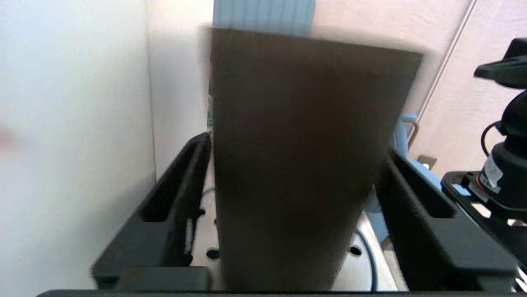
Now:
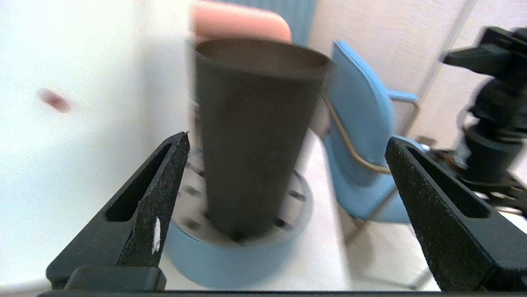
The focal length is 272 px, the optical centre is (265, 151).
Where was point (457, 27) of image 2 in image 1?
[451, 46]
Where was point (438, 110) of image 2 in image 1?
[437, 129]
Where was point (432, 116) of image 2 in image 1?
[431, 135]
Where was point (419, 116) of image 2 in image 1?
[418, 135]
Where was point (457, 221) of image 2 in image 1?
on the gripper
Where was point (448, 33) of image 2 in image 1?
[442, 52]
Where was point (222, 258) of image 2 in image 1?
out of view
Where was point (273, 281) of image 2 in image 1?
out of view
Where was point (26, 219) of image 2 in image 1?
out of view
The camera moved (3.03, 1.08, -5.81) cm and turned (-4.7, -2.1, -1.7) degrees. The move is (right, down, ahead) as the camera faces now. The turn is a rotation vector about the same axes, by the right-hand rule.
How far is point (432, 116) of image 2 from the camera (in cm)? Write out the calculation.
In image 1: (431, 135)
Lens distortion: small
Corrected for the turn = (431, 135) rotated by (4.7, 2.1, 1.7) degrees = (447, 117)
Shift in x = 447 - 432 = 15 px
Pixels from centre = 447 - 265 = 182 px
Depth = (focal length * move right - pixels from centre * move ahead) / shift = (272 * 3.03 - 182 * (-5.81)) / 15 = (824.16 - (-1057.42)) / 15 = 1881.58 / 15 = 125.4 cm
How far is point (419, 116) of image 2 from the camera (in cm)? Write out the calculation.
In image 1: (418, 135)
Lens distortion: small
Corrected for the turn = (418, 135) rotated by (4.7, 2.1, 1.7) degrees = (433, 117)
Shift in x = 433 - 419 = 14 px
Pixels from centre = 433 - 265 = 168 px
Depth = (focal length * move right - pixels from centre * move ahead) / shift = (272 * 3.03 - 168 * (-5.81)) / 14 = (824.16 - (-976.08)) / 14 = 1800.24 / 14 = 128.6 cm
